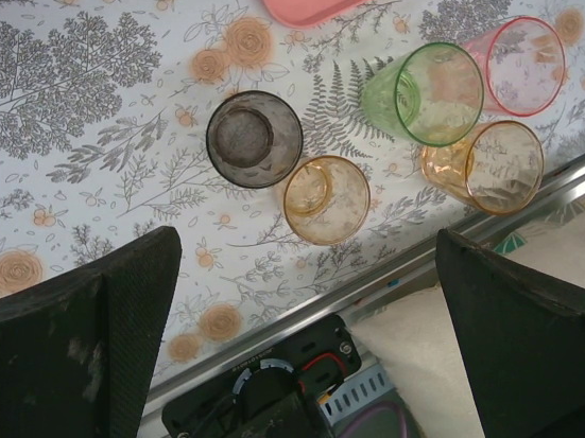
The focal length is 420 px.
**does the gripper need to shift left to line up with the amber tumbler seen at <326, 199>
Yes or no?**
no

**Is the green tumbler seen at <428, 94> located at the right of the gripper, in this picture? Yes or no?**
yes

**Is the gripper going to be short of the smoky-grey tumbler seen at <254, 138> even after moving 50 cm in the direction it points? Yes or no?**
no

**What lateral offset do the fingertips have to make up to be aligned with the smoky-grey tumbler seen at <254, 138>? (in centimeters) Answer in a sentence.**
Taken left-right from the claw, the smoky-grey tumbler seen at <254, 138> is located 4.9 cm to the left.

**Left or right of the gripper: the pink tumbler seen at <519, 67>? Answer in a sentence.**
Measured against the claw, the pink tumbler seen at <519, 67> lies right.

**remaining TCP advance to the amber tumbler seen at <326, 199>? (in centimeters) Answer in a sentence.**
In the pointing direction, the distance still to close between the jaws and the amber tumbler seen at <326, 199> is 15.8 cm.

